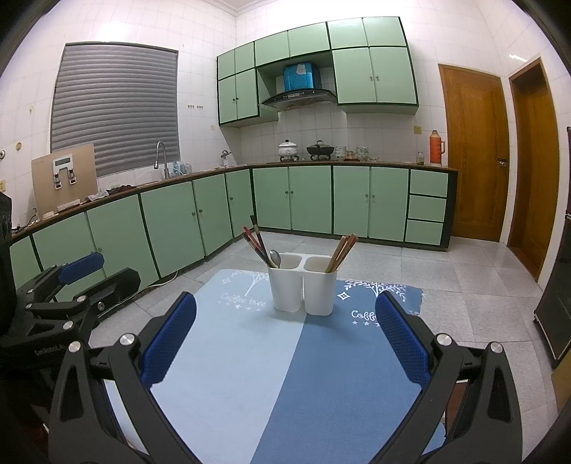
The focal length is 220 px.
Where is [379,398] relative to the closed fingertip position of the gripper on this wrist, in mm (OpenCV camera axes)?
(147, 227, 122)

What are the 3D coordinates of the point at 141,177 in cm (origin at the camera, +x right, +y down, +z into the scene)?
(-138.6, -53.2, 171.2)

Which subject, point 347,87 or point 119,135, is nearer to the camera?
point 119,135

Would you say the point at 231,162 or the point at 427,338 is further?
the point at 231,162

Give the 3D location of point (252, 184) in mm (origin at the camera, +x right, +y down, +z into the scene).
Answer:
(-392, -562, 2437)

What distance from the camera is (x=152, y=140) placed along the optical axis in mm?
1740

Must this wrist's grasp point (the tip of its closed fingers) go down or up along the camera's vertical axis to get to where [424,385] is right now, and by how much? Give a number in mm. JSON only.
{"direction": "down", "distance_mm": 23}

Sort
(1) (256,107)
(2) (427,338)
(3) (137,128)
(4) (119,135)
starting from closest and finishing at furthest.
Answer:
(2) (427,338), (4) (119,135), (3) (137,128), (1) (256,107)

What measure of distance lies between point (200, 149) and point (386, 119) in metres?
2.152

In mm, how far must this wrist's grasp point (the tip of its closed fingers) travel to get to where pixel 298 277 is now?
327

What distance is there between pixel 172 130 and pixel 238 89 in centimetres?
94.9

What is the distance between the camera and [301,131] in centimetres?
247.8

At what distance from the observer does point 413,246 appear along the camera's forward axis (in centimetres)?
183.5

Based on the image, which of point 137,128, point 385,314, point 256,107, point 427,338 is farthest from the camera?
point 256,107

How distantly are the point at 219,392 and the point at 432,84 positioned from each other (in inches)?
112.02

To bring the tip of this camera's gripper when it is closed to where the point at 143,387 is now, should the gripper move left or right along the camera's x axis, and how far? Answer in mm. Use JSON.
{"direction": "left", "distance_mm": 47}

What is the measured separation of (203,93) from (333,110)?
5.215 ft

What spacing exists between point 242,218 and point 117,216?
1383 millimetres

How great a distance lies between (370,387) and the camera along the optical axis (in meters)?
0.277

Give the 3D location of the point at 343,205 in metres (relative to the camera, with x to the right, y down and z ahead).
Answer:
(0.543, -0.271, 2.044)

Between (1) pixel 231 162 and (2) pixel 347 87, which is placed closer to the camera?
(2) pixel 347 87

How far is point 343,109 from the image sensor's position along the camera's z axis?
6.458ft

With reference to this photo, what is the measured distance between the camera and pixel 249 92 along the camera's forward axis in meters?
2.144

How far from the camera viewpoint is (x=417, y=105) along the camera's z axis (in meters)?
1.461

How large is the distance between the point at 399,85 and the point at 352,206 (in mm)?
1290

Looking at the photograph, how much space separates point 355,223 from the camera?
204.7 cm

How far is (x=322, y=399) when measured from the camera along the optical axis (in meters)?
0.269
